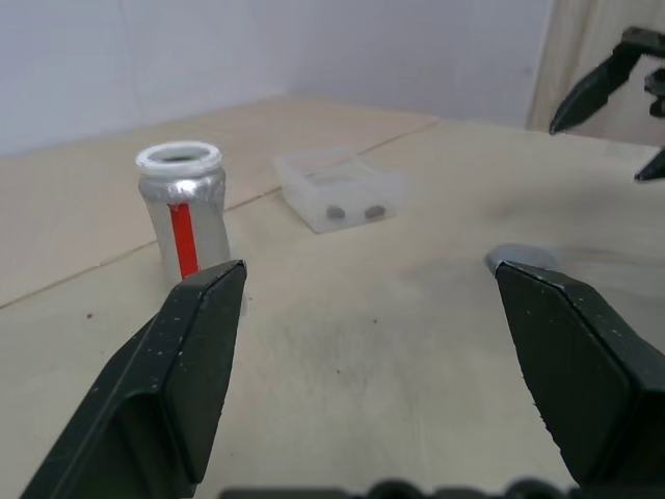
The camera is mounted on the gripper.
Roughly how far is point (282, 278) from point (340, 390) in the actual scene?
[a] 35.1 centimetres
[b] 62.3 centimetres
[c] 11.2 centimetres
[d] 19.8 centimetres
c
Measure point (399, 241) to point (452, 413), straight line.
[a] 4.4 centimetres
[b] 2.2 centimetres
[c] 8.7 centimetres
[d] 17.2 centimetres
d
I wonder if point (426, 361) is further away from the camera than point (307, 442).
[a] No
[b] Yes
b
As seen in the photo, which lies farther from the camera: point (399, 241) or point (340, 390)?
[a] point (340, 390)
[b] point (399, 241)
b
